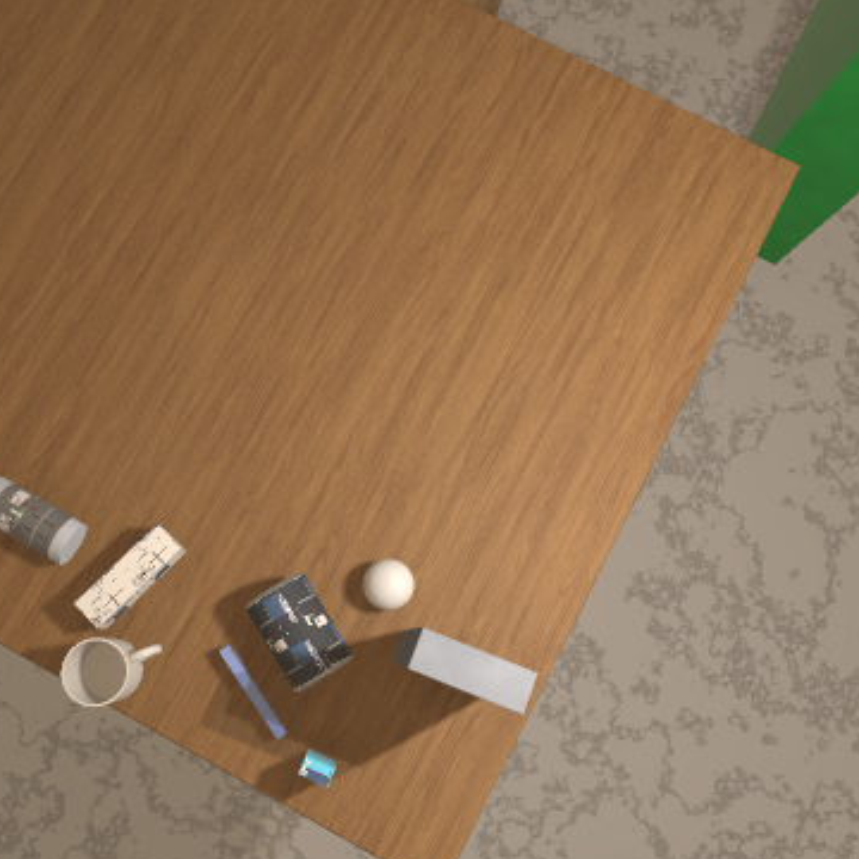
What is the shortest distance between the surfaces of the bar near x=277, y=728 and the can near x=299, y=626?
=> roughly 0.03 m
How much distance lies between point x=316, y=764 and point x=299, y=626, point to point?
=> roughly 0.14 m
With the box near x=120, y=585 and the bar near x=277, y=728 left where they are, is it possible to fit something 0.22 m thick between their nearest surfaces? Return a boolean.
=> false
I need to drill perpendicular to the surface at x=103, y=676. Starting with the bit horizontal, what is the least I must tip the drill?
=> roughly 90 deg
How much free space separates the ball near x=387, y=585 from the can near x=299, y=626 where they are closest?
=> roughly 0.05 m
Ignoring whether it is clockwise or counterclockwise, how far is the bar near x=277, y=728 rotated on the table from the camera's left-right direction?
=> roughly 54 deg
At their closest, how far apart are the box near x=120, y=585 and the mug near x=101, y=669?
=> roughly 0.01 m
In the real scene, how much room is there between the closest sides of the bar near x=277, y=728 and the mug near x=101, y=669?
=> roughly 0.06 m
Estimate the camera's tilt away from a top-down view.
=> roughly 13 deg
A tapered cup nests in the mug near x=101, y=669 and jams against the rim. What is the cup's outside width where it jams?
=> roughly 0.07 m
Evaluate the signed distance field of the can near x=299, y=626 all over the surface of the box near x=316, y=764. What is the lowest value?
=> roughly 0.06 m
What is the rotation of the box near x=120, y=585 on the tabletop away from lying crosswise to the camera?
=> roughly 46 deg
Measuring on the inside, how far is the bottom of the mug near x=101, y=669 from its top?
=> roughly 0.07 m
